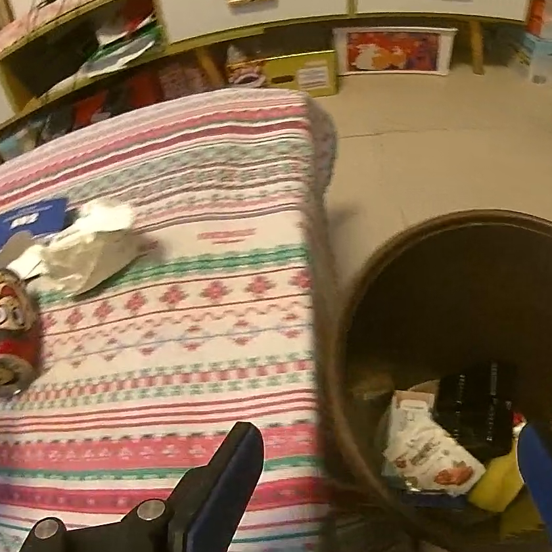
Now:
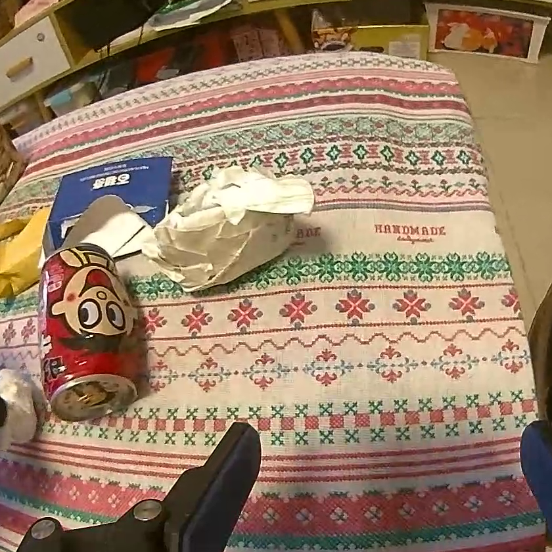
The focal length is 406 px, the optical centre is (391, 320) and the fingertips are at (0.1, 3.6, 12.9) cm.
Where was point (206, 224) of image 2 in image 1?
[71, 244]
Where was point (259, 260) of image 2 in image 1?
[113, 269]
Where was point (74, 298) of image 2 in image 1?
out of view
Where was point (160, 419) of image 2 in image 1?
[47, 391]
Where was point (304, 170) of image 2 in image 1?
[157, 198]
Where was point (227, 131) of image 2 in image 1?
[113, 172]
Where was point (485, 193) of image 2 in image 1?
[298, 196]
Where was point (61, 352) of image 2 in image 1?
out of view
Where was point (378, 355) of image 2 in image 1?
[185, 331]
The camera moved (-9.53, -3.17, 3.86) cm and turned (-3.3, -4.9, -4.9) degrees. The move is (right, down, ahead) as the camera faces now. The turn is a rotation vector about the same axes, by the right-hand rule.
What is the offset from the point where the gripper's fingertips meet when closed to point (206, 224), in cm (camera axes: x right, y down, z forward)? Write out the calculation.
Same point in image 1: (71, 244)
Lens distortion: too large to triangulate
Depth by eye ≈ 16.6 cm
Right of the camera ≈ -8.3 cm
Down from the camera ≈ -4.3 cm
Offset = (right, down, depth) - fingertips = (-8.3, -4.3, 16.6) - (0.1, 3.6, 12.9) = (-8.4, -7.9, 3.7) cm
If I closed now, would that point be between the fingertips? no
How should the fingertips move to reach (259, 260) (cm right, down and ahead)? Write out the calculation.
Same point in image 1: (113, 269)
Lens distortion: too large to triangulate
Depth by eye ≈ 19.6 cm
Right of the camera ≈ -6.7 cm
Down from the camera ≈ -3.0 cm
Offset = (right, down, depth) - fingertips = (-6.7, -3.0, 19.6) - (0.1, 3.6, 12.9) = (-6.8, -6.6, 6.7) cm
If I closed now, would that point be between the fingertips? no
